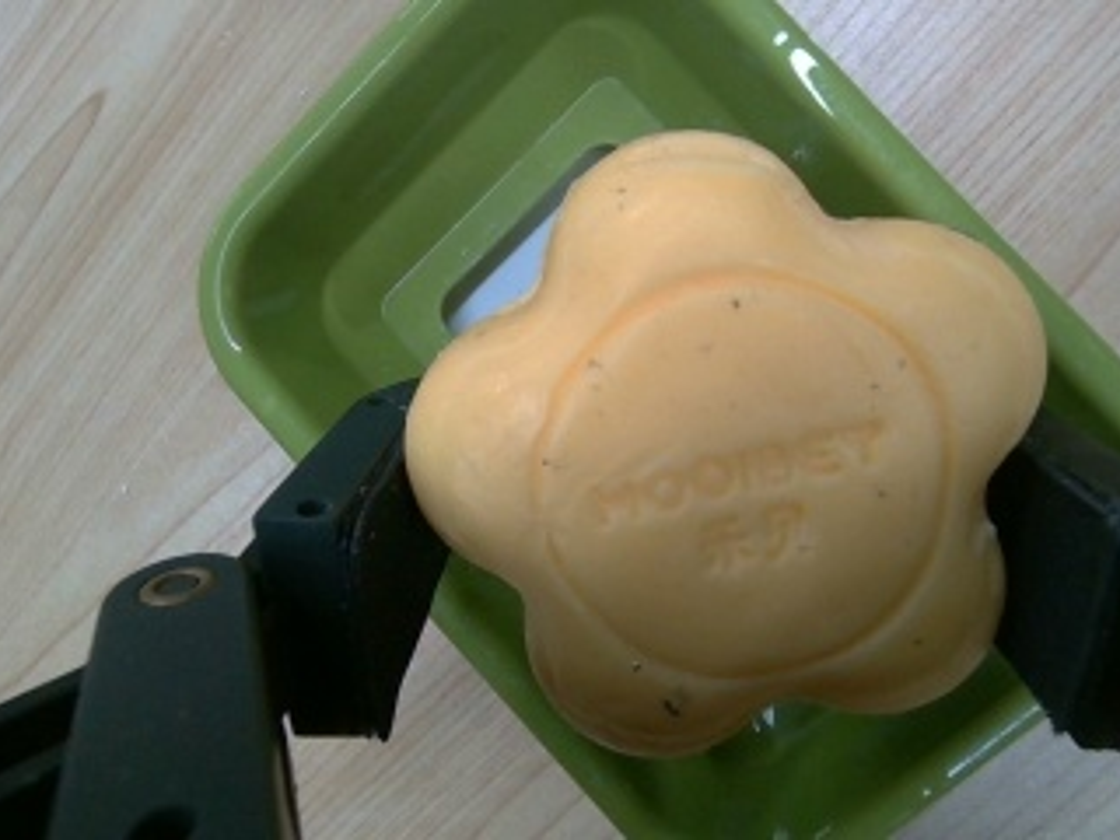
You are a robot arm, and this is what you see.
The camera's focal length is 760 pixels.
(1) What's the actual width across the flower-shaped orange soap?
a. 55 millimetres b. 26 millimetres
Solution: a.
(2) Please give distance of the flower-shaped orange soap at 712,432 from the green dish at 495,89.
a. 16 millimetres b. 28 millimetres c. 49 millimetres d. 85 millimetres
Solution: d.
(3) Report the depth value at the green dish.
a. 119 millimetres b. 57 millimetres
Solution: a.
